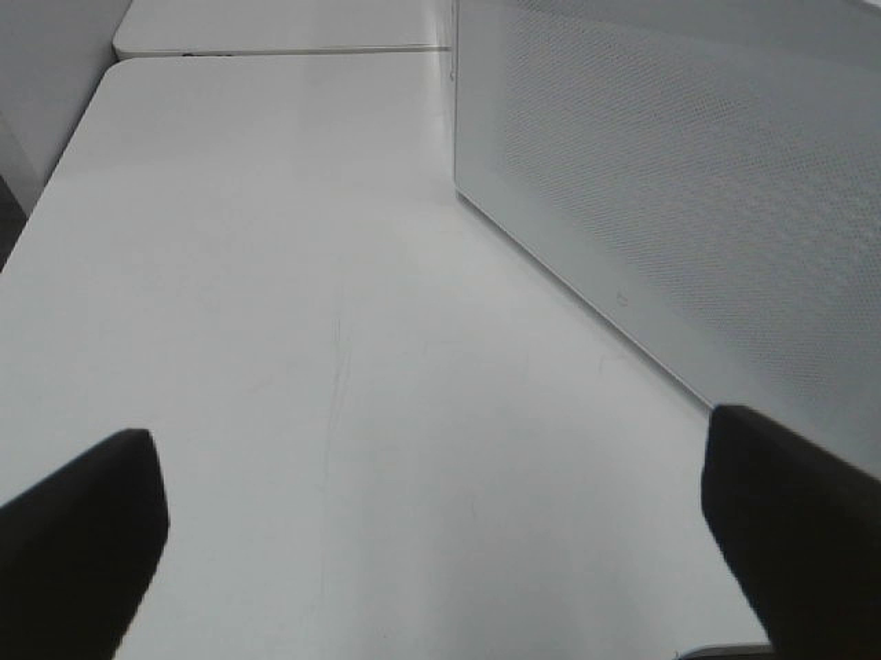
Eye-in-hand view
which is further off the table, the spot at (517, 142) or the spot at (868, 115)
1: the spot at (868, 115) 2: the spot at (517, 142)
1
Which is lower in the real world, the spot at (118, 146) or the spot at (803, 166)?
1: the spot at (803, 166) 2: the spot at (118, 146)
2
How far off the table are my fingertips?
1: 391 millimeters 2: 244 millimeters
2
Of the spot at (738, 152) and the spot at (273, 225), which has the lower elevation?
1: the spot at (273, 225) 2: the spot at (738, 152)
1
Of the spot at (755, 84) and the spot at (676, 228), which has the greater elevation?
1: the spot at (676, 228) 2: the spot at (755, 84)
2
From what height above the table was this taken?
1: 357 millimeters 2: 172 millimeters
1
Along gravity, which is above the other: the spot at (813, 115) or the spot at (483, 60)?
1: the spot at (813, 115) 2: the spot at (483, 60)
1
